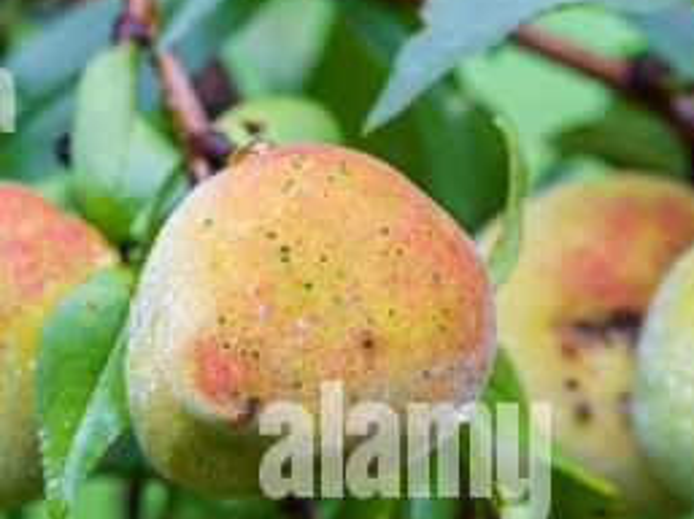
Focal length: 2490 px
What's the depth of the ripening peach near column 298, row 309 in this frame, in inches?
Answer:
Approximately 15.6 in.
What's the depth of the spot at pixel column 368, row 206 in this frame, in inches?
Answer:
Approximately 16.1 in.
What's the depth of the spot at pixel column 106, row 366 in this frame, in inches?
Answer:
Approximately 16.8 in.
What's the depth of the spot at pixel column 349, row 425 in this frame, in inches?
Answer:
Approximately 15.8 in.
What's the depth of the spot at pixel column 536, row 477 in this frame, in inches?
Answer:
Approximately 18.7 in.
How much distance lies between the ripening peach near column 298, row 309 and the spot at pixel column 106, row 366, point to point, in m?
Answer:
~0.046 m
